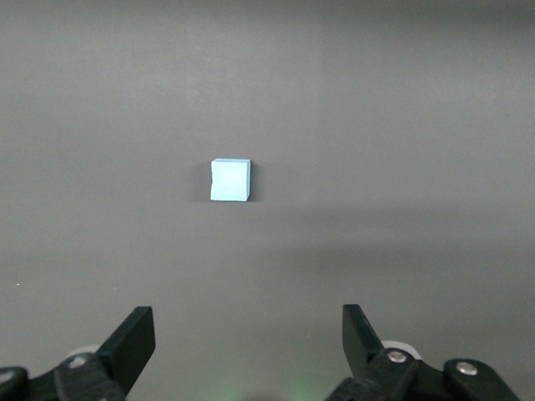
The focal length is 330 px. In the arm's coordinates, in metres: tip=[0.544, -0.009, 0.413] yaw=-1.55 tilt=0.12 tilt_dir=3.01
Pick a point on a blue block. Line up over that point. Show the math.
Blue block: pixel (231, 173)
Going straight down, the gripper lands at: (268, 192)
Offset right in the image ≈ -0.057 m
Offset up in the image ≈ 0.039 m
Image right, in the arm's axes = (cos(yaw), sin(yaw)) = (cos(-1.55), sin(-1.55)) = (0.021, -1.000)
Image up, in the arm's axes = (-sin(yaw), cos(yaw)) = (1.000, 0.021)
Move = offset right × image right + offset up × image up = -0.057 × (0.021, -1.000) + 0.039 × (1.000, 0.021) = (0.038, 0.058) m
Target = tip + move = (0.544, -0.009) + (0.038, 0.058) = (0.582, 0.049) m
Distance to move = √(0.038² + 0.058²) = 0.069 m
Already lined up (within 0.02 m)? 0.069 ≥ 0.02, so no
